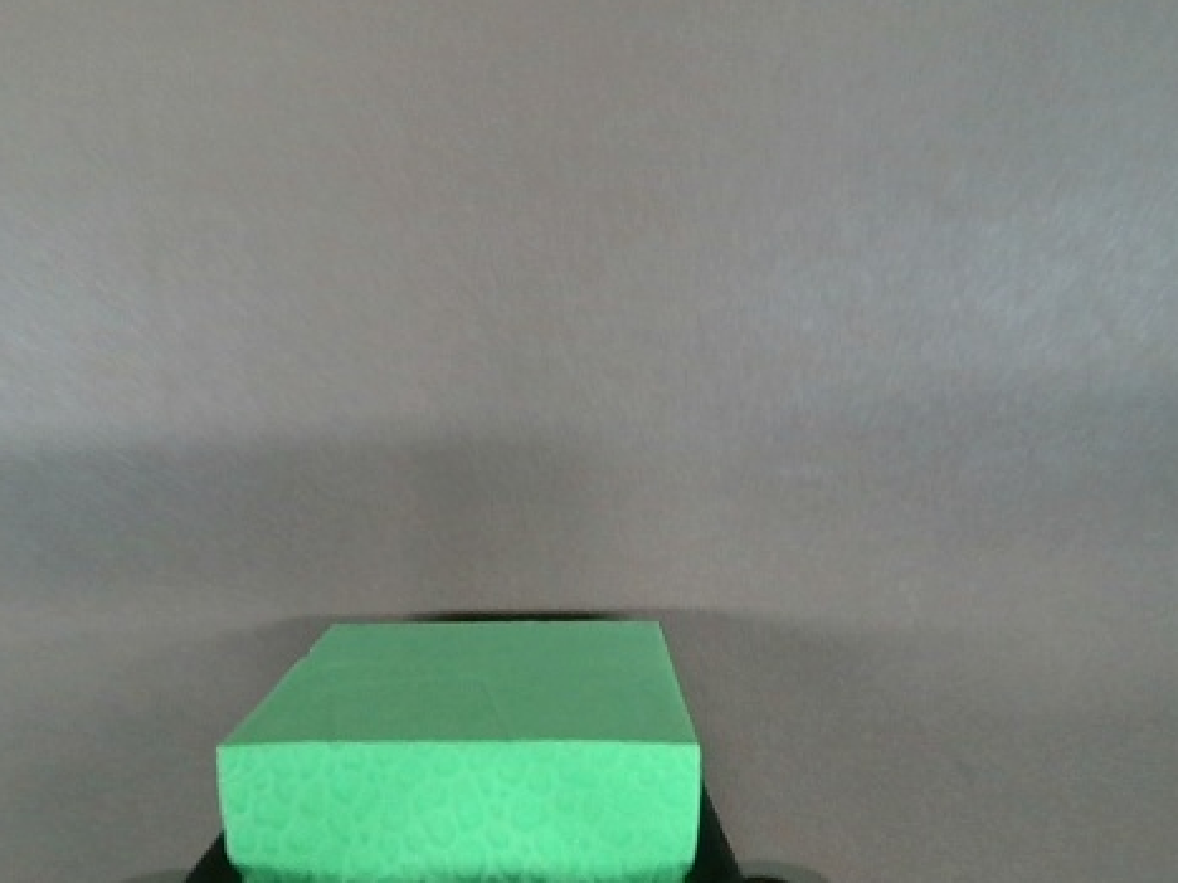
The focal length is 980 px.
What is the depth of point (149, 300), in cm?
19.7
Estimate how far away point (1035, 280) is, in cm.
18.7
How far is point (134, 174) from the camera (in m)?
0.20
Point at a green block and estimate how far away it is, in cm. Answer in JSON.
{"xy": [464, 801], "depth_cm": 12.0}
